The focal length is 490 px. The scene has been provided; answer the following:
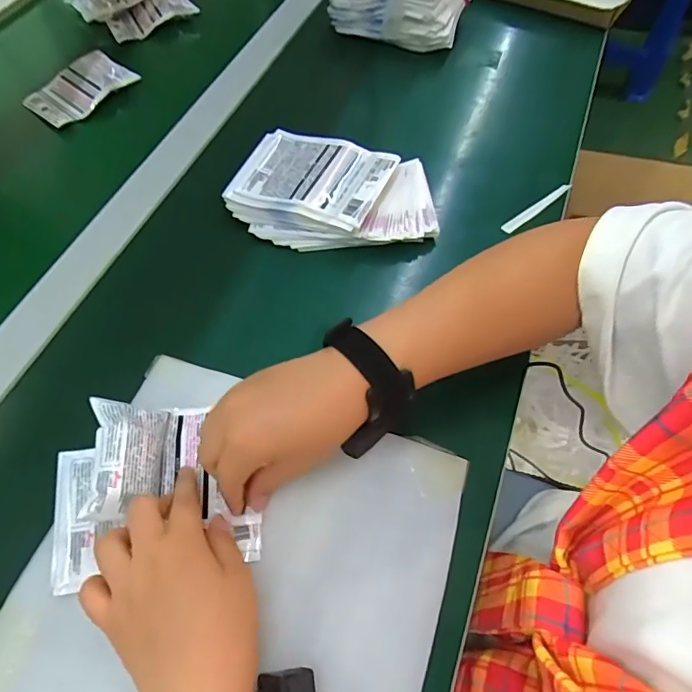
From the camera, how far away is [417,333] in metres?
0.36

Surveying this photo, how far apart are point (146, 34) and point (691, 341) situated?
31.08 inches

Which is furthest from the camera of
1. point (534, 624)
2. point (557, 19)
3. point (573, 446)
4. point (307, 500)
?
point (573, 446)

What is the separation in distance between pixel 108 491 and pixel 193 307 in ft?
1.13

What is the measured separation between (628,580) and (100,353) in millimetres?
610

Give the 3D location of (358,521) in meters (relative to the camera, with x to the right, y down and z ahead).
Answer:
(0.008, 0.130, 0.352)

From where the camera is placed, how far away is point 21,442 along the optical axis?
23.69 inches

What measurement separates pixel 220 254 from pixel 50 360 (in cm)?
27.4

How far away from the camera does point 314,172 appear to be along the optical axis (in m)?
0.50

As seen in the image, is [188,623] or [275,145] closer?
[188,623]

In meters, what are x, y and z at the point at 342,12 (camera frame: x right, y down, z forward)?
(-0.010, -0.439, 0.690)

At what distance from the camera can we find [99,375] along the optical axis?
0.63m

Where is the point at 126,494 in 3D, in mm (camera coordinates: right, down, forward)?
(-150, 101, 310)

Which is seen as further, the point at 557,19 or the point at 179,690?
the point at 557,19

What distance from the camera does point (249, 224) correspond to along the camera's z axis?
19.76 inches

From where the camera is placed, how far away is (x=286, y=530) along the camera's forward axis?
339 mm

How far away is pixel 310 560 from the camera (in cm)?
33.6

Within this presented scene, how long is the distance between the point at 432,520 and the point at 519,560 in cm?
6.2

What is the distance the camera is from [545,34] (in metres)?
0.75

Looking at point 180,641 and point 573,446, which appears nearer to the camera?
point 180,641

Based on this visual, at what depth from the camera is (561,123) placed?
31.05 inches

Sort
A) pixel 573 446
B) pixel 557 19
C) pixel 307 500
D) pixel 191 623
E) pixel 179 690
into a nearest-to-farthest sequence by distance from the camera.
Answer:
pixel 179 690 → pixel 191 623 → pixel 307 500 → pixel 557 19 → pixel 573 446

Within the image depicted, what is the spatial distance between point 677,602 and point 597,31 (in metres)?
0.78
